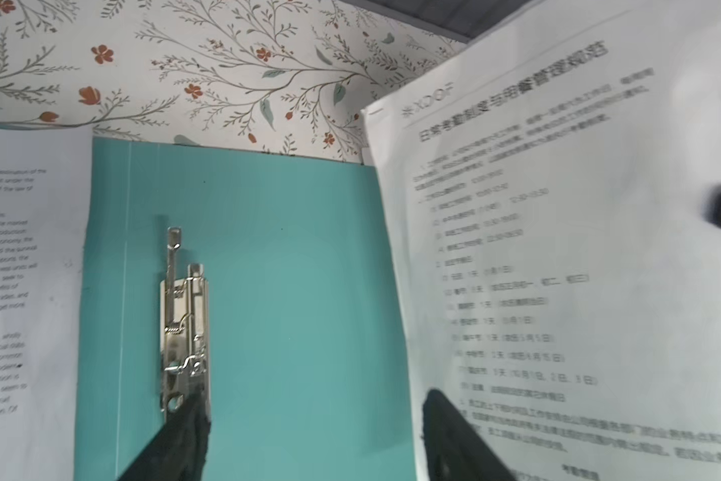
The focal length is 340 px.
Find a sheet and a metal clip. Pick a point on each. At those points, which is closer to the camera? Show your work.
Sheet: pixel (601, 326), depth ≈ 18.2 cm
Metal clip: pixel (184, 305), depth ≈ 24.9 cm
Depths: 18.2 < 24.9
Closer: sheet
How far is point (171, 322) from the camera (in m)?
0.240
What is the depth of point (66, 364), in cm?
21.2
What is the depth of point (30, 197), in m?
0.230
